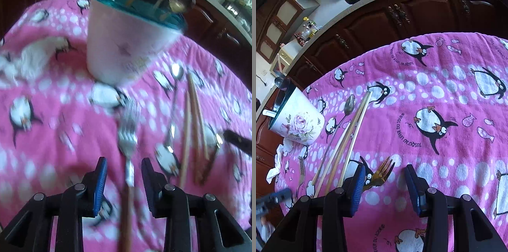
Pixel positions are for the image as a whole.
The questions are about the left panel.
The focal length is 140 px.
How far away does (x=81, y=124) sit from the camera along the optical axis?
5.80 inches

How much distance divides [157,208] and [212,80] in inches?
14.09

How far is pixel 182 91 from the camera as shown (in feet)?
0.789

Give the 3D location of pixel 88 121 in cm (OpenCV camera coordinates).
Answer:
(-4.2, -0.5, 15.2)

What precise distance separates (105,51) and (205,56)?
290 millimetres

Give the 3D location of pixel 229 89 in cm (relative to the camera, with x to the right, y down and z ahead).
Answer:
(31.1, -11.2, 31.3)

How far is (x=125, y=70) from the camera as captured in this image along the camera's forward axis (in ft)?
0.528

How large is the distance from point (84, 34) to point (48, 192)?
26.0cm

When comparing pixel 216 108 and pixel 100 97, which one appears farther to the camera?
pixel 216 108

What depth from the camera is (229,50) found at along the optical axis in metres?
0.716

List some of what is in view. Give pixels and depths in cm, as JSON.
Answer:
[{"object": "silver fork", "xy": [128, 126], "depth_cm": 16.8}, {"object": "white floral utensil holder", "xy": [125, 46], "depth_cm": 12.3}, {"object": "spoon", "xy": [177, 73], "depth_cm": 26.2}, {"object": "crumpled white tissue", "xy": [14, 61], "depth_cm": 12.2}]

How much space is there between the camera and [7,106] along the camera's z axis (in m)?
0.119

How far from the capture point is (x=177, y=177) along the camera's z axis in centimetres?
16.1

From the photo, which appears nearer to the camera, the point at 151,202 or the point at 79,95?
the point at 151,202

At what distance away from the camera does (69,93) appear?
0.520ft

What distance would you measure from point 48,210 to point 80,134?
92 millimetres

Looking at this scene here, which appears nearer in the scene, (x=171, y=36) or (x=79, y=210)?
(x=79, y=210)

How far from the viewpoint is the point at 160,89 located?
21.9cm
